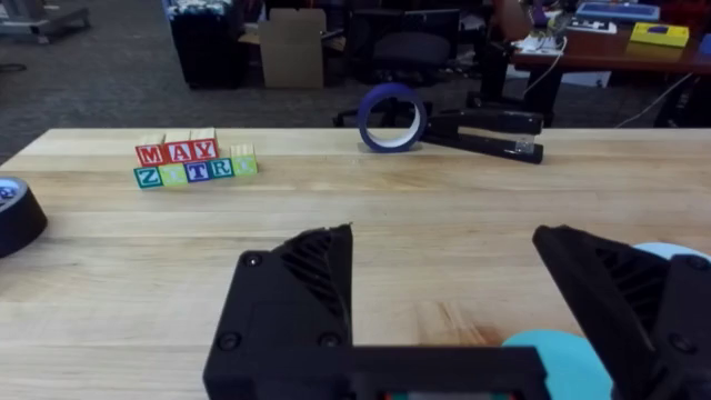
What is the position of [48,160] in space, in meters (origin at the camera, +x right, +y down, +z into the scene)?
(-0.441, -0.063, 0.586)

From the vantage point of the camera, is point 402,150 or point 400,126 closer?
point 402,150

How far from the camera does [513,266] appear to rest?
40.9 cm

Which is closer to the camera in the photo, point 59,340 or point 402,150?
point 59,340

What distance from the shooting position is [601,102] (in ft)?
9.53

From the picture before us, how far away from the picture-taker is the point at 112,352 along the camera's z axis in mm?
331

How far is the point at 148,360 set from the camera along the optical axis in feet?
1.07

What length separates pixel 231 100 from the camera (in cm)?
303.6

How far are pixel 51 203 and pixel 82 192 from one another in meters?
0.04

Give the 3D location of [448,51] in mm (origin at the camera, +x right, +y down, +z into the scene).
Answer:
(496, -787, 2091)

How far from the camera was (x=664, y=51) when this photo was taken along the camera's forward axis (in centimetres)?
140.5

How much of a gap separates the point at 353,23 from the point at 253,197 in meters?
1.85

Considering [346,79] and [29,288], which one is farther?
[346,79]

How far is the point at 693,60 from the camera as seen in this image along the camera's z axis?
1345 mm

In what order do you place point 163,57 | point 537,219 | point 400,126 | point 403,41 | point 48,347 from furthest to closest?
point 163,57, point 400,126, point 403,41, point 537,219, point 48,347

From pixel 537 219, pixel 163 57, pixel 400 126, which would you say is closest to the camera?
pixel 537 219

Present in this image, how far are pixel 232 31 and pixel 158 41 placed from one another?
1.74m

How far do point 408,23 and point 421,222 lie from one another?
195.5cm

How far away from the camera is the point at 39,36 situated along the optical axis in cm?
424.8

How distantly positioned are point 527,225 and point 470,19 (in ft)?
6.78

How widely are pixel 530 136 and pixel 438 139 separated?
12.8 cm

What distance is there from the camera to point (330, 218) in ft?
1.55

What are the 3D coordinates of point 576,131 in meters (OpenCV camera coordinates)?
(0.361, -0.117, 0.652)
